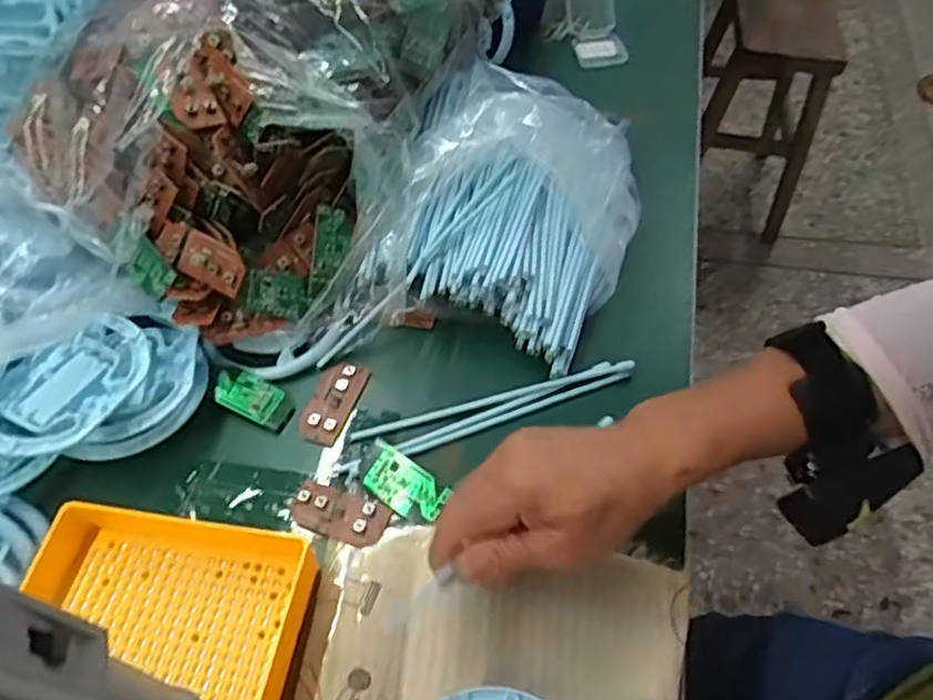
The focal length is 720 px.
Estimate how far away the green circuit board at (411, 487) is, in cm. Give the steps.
Opposite edges: (364, 458), (440, 513)
Real size ≈ 5.7 cm
Size in pixels = sqrt((440 - 364)^2 + (513 - 458)^2) = 94 px
Depth = focal length * real size / size in pixels = 720 * 5.7 / 94 = 43.7 cm
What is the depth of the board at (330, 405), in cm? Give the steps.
Opposite edges: (353, 364), (311, 441)
Real size ≈ 6.0 cm
Size in pixels = sqrt((353 - 311)^2 + (441 - 364)^2) = 88 px
Depth = focal length * real size / size in pixels = 720 * 6.0 / 88 = 49.1 cm
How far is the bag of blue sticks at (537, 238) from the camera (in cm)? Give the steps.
Opposite edges: (548, 79), (420, 300)
Real size ≈ 18.4 cm
Size in pixels = sqrt((548 - 420)^2 + (300 - 79)^2) = 255 px
Depth = focal length * real size / size in pixels = 720 * 18.4 / 255 = 52.0 cm
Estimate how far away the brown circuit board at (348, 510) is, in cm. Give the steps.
Opposite edges: (293, 498), (384, 531)
Real size ≈ 5.9 cm
Size in pixels = sqrt((384 - 293)^2 + (531 - 498)^2) = 97 px
Depth = focal length * real size / size in pixels = 720 * 5.9 / 97 = 43.8 cm
